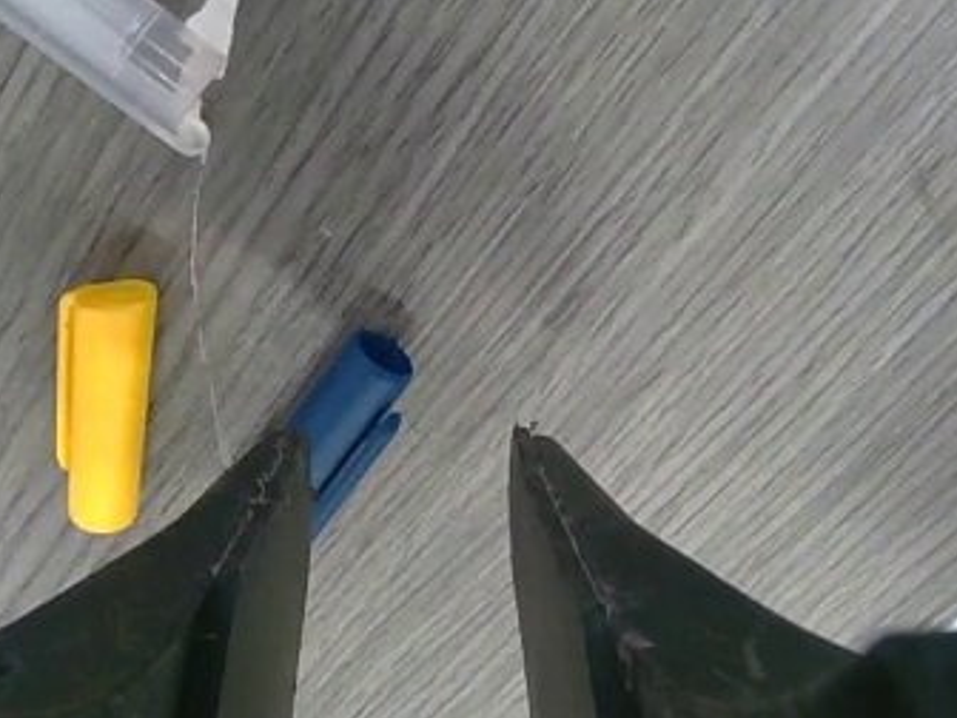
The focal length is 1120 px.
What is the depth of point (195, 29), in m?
0.15
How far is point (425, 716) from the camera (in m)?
0.20
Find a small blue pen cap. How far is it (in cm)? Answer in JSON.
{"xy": [348, 423], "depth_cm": 16.4}
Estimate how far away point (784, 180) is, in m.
0.15
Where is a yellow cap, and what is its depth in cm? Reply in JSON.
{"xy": [106, 320], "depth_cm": 15.6}
